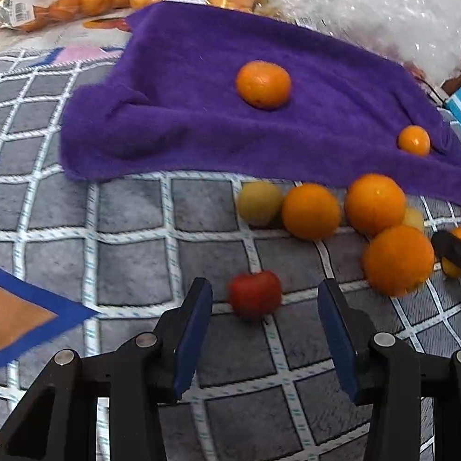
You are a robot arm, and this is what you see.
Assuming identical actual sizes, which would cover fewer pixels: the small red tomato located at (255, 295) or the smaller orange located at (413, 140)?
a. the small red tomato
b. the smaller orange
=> b
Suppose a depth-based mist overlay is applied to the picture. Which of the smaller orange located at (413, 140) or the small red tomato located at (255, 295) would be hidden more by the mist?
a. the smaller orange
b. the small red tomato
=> a
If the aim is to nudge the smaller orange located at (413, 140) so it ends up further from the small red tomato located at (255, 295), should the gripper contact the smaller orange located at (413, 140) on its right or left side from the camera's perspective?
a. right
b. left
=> b
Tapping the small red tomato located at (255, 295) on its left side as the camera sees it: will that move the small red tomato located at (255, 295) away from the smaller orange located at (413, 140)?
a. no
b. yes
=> a
